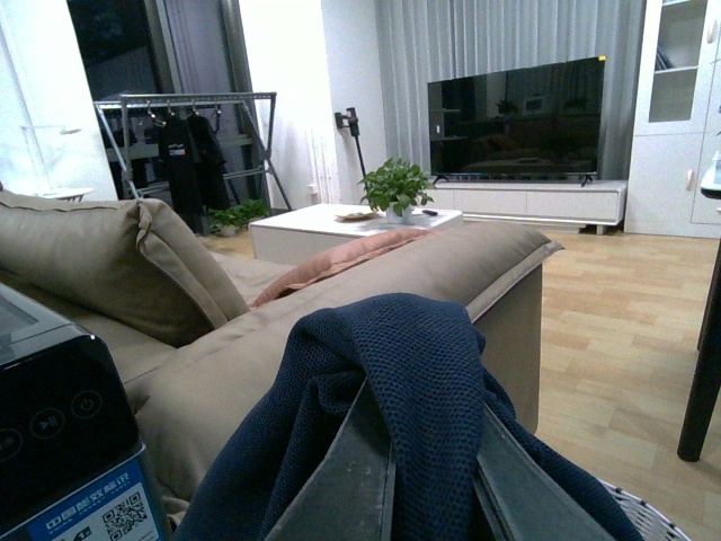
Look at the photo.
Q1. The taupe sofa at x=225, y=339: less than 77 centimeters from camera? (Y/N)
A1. Y

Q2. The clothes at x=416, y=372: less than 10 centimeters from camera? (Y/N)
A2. Y

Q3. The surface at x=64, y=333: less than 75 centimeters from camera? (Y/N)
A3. Y

